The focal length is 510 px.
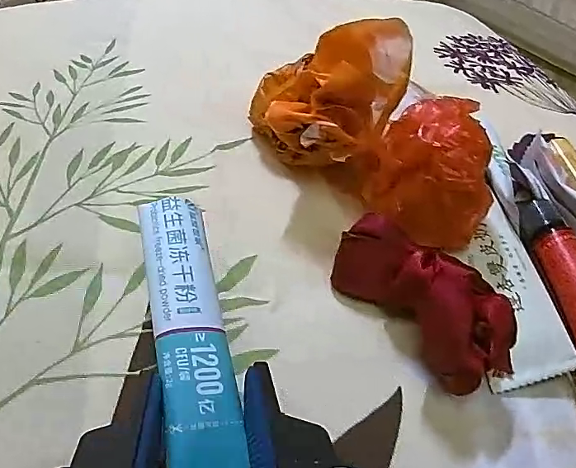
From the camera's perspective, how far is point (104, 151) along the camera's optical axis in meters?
0.218

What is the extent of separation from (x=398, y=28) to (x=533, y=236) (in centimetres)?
9.6

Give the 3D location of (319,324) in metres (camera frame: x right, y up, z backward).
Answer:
(0.011, -0.029, -0.162)

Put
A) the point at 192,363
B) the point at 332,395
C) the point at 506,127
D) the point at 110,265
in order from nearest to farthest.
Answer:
the point at 192,363 < the point at 332,395 < the point at 110,265 < the point at 506,127

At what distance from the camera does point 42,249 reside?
169 millimetres

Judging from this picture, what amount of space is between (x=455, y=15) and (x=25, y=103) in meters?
0.376

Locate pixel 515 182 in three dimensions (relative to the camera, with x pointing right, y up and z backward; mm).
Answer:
(105, 24, -216)

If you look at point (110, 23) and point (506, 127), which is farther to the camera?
point (110, 23)

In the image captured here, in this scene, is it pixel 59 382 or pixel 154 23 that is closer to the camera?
pixel 59 382

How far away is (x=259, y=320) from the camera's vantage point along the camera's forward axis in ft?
0.525

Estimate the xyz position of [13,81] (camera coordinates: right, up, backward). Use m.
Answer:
(-0.161, 0.095, -0.262)

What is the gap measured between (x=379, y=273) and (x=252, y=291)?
4.2 centimetres

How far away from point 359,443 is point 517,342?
6.8 centimetres

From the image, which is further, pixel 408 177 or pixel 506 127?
pixel 506 127

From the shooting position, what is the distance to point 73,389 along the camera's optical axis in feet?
0.434

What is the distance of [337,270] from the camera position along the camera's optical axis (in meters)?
0.170

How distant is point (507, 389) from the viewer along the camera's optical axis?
0.491 feet

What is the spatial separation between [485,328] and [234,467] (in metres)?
0.079

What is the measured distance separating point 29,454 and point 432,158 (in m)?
0.156

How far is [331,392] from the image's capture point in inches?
5.69

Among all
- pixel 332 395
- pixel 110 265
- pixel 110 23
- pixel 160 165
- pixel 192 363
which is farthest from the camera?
pixel 110 23

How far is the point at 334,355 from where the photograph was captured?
154mm

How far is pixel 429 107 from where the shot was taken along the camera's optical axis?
0.179m
